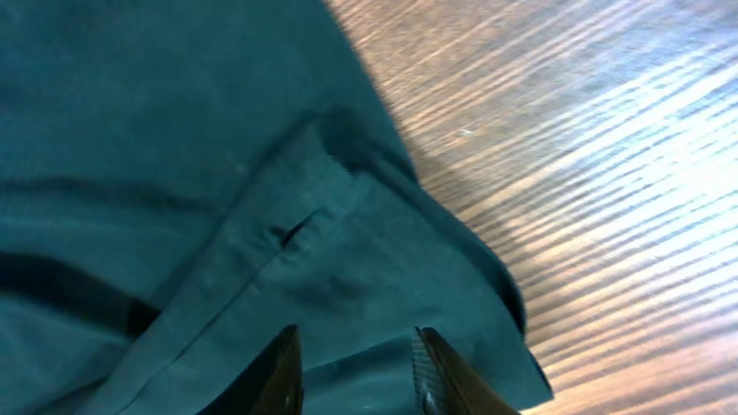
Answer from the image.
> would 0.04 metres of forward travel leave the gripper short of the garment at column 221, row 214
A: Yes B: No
A: Yes
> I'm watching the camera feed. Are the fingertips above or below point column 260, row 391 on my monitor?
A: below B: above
B: above
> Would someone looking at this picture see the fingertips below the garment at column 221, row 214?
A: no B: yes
B: yes
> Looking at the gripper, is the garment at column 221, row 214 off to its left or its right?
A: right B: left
B: left
